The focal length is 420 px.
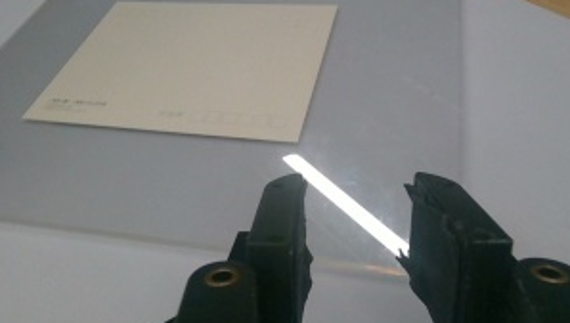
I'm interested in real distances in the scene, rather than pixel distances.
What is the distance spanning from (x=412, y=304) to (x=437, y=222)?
0.344 feet

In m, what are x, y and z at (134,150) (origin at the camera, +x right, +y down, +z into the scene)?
(-0.087, -0.006, 0.251)

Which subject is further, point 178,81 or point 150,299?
point 178,81

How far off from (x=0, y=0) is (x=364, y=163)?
362 millimetres

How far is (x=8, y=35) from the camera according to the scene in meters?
0.351

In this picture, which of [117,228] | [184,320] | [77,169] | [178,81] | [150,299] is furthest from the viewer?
[178,81]

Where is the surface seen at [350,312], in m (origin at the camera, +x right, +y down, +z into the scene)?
(0.028, 0.064, 0.172)

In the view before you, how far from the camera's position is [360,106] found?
24.6 cm

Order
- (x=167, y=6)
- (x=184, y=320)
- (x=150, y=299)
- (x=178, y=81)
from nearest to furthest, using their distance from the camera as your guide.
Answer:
1. (x=184, y=320)
2. (x=150, y=299)
3. (x=178, y=81)
4. (x=167, y=6)

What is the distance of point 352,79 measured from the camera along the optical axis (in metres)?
0.261

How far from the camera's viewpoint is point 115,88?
11.37 inches

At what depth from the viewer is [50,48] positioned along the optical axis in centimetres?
33.1

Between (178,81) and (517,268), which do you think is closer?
(517,268)

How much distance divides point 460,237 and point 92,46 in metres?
0.321

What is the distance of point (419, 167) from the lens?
213 millimetres

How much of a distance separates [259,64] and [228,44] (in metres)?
0.034

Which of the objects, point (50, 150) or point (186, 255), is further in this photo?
point (50, 150)

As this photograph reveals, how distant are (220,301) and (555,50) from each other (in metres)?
0.277

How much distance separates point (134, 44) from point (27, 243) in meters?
0.161

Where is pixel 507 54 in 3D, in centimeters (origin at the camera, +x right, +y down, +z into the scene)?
(14.2, -6.9, 25.6)

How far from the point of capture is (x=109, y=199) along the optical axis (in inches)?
9.06

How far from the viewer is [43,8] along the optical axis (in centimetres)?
37.1

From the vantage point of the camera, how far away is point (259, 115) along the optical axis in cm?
25.3
